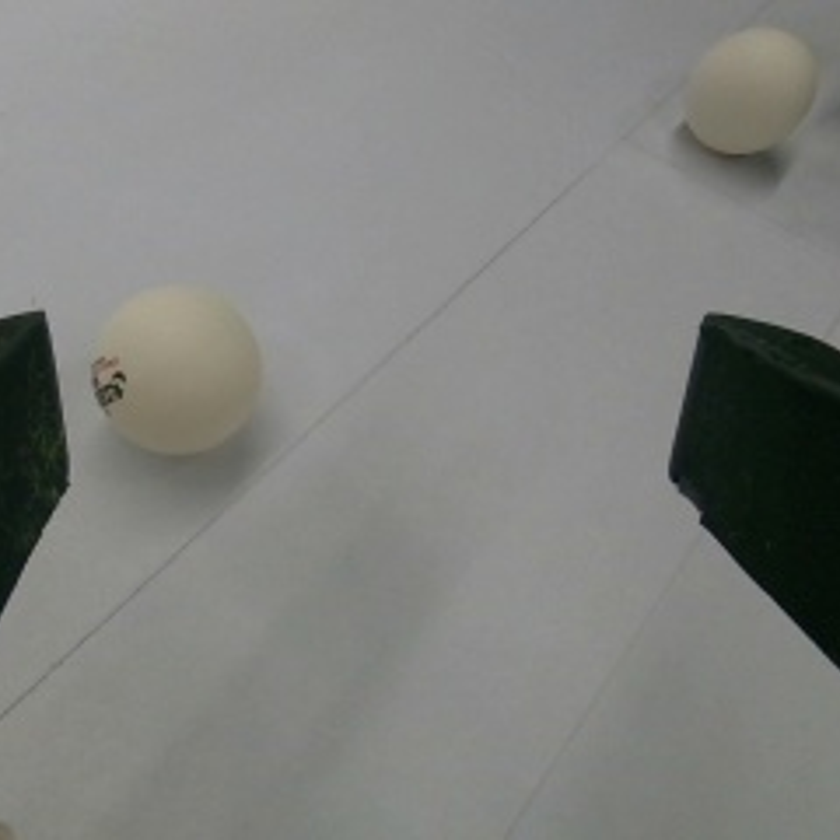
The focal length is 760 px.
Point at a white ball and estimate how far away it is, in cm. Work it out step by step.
Location: (176, 372)
Endpoints: (92, 371), (260, 371)
Apparent span = 260 − 92 = 168 px
Physical span ≈ 3.8 cm
Depth = focal length × physical span / apparent span = 760 × 3.8 / 168 = 17.2 cm
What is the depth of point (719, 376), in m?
0.092
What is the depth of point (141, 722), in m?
0.155
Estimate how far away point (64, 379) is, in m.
0.201
